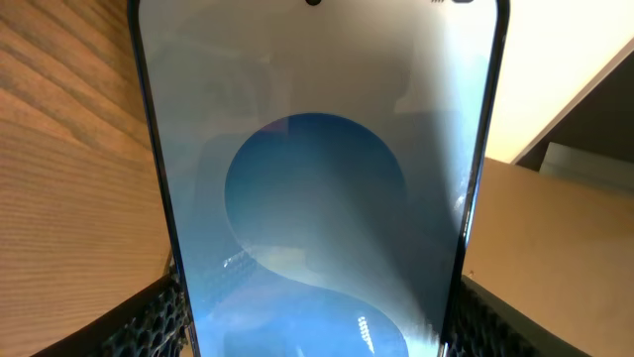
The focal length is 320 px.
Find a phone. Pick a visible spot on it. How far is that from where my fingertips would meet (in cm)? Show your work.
Where the fingertips would meet: at (316, 292), depth ≈ 9.5 cm
Phone: at (318, 98), depth ≈ 7.2 cm
Forward = object depth - fingertip depth = 7.2 - 9.5 = -2.3 cm
Right of the fingertips ≈ 0.1 cm
Down from the fingertips ≈ -5.1 cm
Straight-line distance = √(forward² + right² + down²) = √((-2.3)² + 0.1² + (-5.1)²) = 5.6 cm
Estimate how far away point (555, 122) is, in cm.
63.5
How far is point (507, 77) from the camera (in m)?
0.529
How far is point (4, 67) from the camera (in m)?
0.169
